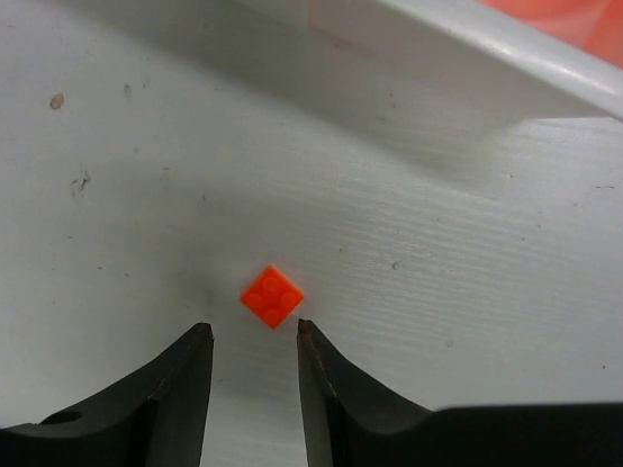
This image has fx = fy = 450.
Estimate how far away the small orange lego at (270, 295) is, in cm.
15.3
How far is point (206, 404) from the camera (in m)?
0.135
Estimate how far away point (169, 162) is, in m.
0.146
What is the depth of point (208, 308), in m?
0.157
